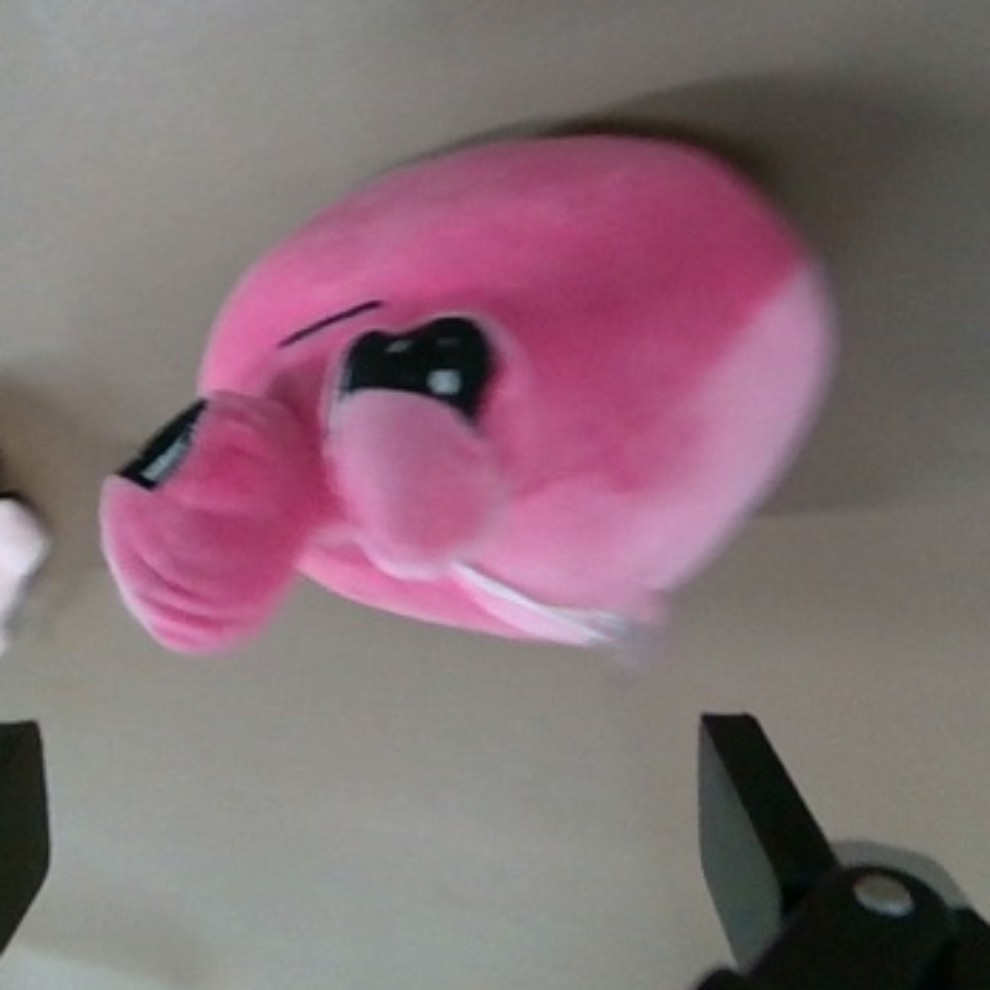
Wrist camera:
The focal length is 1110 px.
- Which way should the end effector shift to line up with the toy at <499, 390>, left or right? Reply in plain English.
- Right for the toy at <499, 390>.
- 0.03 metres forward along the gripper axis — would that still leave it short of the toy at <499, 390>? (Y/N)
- Y.
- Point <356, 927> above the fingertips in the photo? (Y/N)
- N.
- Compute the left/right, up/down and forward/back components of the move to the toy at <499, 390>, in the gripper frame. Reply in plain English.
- Move the gripper 0.022 metres to the right, 0.040 metres up and 0.071 metres forward.
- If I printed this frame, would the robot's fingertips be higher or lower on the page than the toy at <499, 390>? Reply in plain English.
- In the frame, the robot's fingertips appear lower than the toy at <499, 390>.
